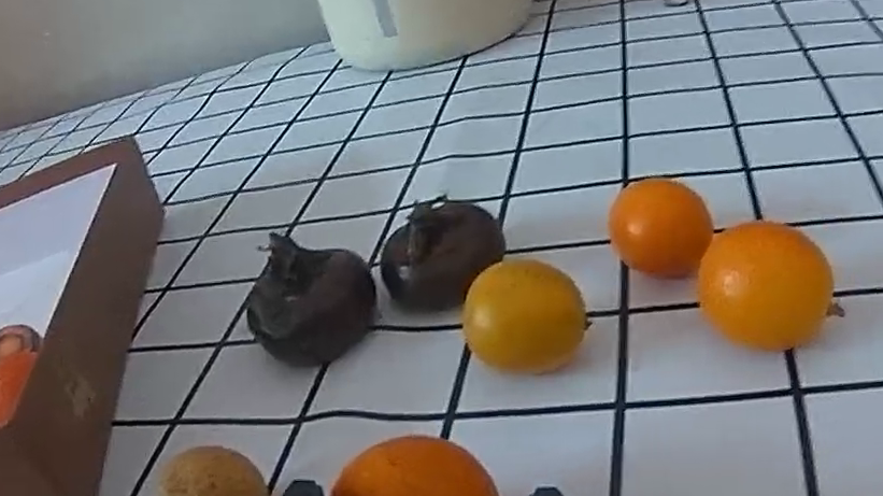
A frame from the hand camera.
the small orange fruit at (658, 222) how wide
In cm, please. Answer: Roughly 3.1 cm.
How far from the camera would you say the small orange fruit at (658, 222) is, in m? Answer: I'd estimate 0.228 m.
